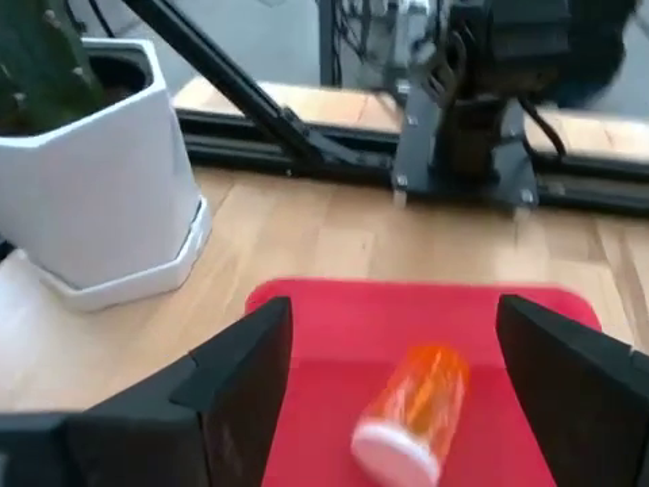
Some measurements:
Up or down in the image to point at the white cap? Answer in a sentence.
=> That's a move down.
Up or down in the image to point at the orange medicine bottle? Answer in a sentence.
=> That's a move down.
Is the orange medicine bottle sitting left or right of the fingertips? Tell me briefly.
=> The orange medicine bottle? right.
